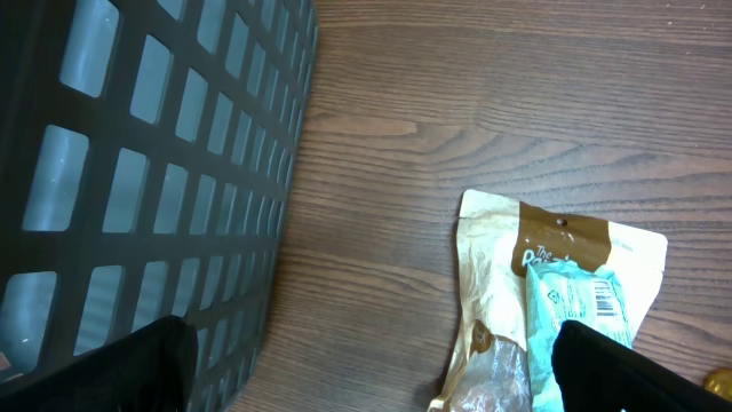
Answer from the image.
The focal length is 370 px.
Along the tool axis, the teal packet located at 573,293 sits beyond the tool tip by 12.5 cm.
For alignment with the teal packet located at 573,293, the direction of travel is right.
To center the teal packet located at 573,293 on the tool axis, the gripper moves 13.8 cm to the right and 8.8 cm down.
